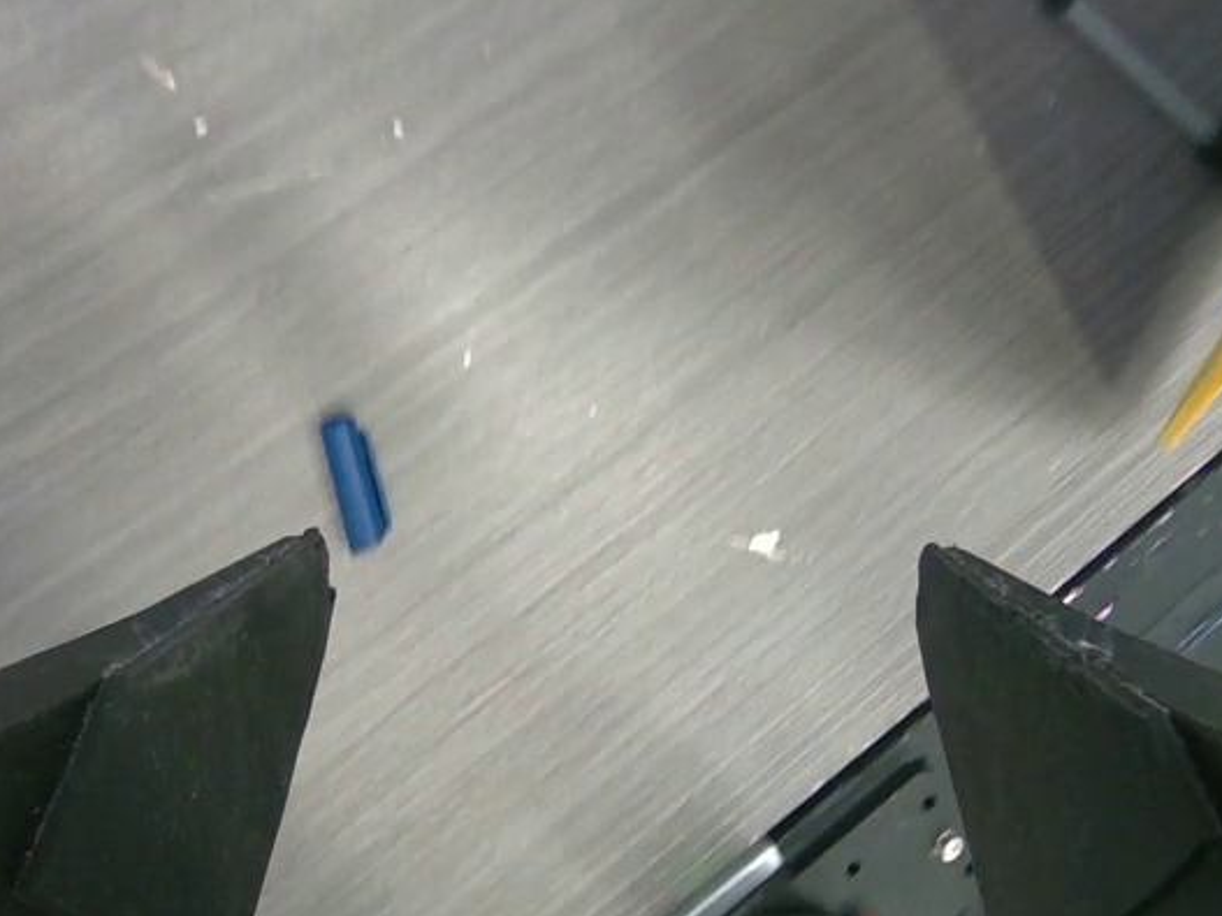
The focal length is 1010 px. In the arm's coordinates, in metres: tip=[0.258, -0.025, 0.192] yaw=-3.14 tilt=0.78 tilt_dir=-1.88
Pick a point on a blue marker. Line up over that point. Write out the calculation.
Blue marker: pixel (346, 446)
Where the gripper would land: (461, 419)
Offset right in the picture ≈ -0.036 m
Offset up in the picture ≈ -0.007 m
Picture right, in the arm's axes = (cos(yaw), sin(yaw)) = (cos(-3.14), sin(-3.14)) = (-1.000, -0.002)
Picture up, in the arm's axes = (-sin(yaw), cos(yaw)) = (0.002, -1.000)
Move = offset right × picture right + offset up × picture up = -0.036 × (-1.000, -0.002) + (-0.007) × (0.002, -1.000) = (0.036, 0.007) m
Target = tip + move = (0.258, -0.025) + (0.036, 0.007) = (0.294, -0.018) m
Distance to move = √(0.036² + 0.007²) = 0.037 m
Already lined up (within 0.02 m)? 0.037 ≥ 0.02, so no
